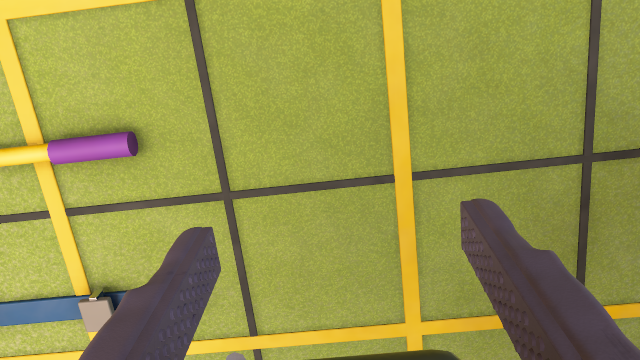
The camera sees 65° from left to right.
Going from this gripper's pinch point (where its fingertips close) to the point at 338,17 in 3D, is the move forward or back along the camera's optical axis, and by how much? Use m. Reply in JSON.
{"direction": "forward", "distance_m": 0.238}

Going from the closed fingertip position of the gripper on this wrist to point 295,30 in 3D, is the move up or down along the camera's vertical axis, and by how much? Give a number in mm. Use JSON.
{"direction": "up", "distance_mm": 141}

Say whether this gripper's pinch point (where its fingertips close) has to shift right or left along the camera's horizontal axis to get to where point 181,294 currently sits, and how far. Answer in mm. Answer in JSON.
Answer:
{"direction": "left", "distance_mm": 42}

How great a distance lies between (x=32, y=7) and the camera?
40.6 centimetres

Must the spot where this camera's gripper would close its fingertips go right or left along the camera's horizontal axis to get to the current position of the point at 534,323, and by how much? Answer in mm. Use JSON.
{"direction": "right", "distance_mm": 38}

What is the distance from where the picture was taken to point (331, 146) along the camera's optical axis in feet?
1.45

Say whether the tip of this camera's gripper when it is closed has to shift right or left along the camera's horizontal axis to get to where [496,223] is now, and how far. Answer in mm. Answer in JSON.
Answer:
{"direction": "right", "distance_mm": 44}

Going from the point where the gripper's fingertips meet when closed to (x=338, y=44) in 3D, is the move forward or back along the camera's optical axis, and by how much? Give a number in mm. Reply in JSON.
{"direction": "forward", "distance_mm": 245}

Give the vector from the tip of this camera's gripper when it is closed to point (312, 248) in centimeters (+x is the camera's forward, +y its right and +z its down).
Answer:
(30.7, -1.3, 4.6)

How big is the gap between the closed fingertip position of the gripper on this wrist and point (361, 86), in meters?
0.28

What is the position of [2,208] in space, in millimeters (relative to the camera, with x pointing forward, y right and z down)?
(469, -296, 27)

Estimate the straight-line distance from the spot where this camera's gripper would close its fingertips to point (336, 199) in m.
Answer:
0.29

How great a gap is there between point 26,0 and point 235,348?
36.6 centimetres

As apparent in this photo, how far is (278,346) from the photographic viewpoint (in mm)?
509

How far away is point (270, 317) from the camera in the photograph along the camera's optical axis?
0.50 metres

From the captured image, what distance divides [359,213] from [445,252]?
9.1cm

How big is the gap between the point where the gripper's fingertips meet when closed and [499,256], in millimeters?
57

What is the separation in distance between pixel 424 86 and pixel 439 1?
0.222ft

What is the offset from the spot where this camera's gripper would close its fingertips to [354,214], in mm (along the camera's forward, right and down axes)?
(295, 26, 13)

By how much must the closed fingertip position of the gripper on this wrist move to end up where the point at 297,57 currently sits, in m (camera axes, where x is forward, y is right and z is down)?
(0.249, -0.024, -0.120)
